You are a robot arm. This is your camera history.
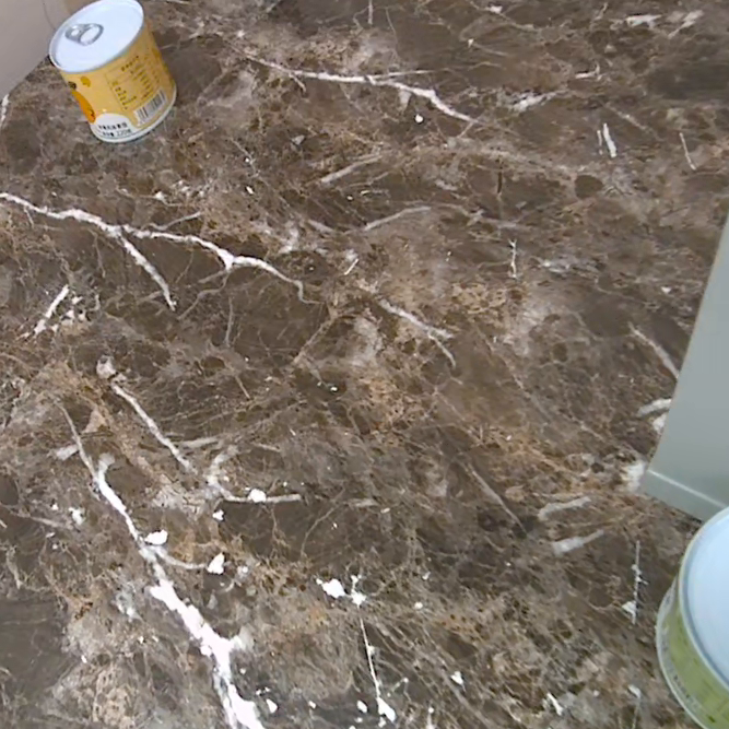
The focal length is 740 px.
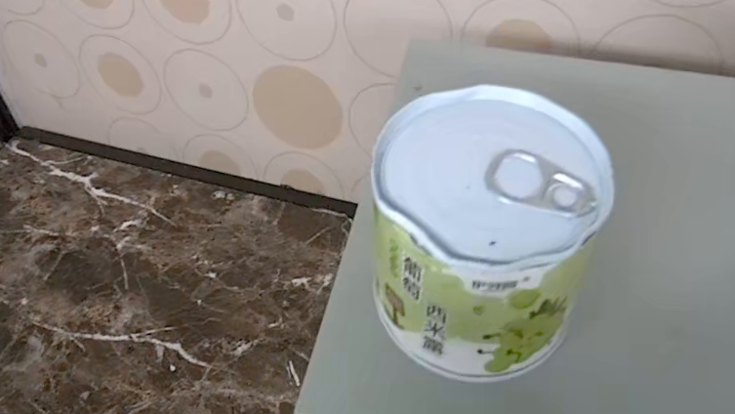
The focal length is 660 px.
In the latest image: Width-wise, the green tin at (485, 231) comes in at 6.6 centimeters.
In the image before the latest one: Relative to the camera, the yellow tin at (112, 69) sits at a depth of 52.2 centimeters.
